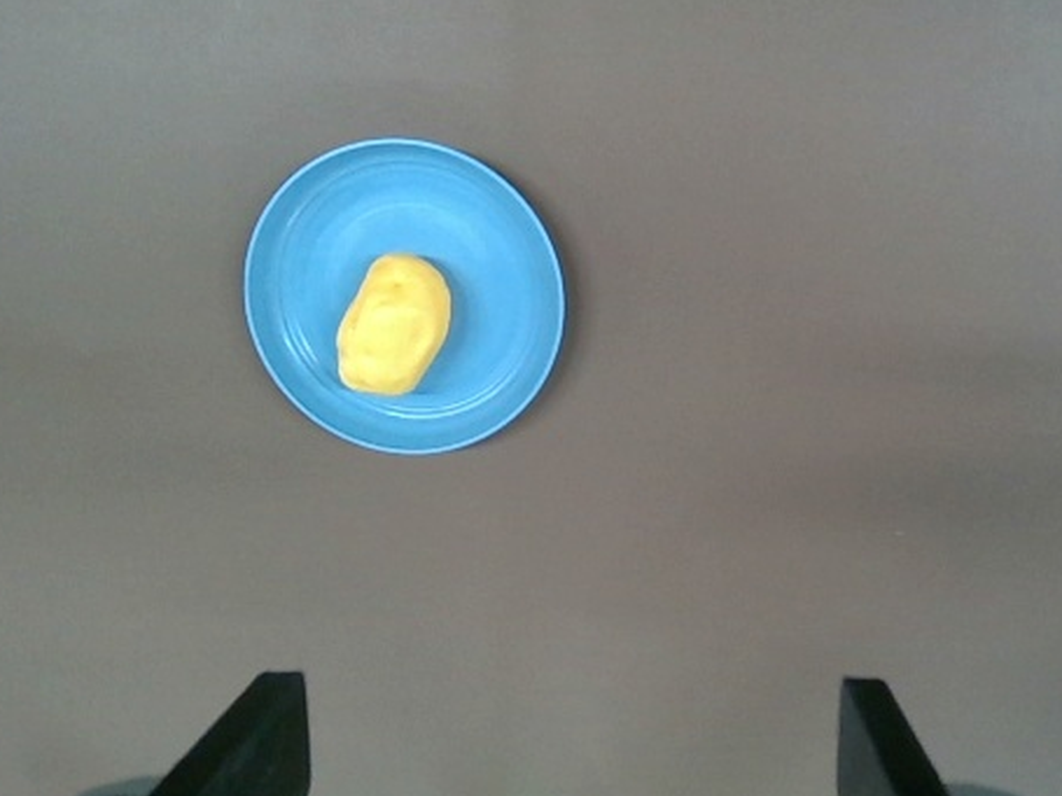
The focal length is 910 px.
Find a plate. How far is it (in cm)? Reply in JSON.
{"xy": [374, 199], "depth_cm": 56.3}
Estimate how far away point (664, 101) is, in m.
0.55
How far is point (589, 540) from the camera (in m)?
0.63
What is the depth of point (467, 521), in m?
0.63
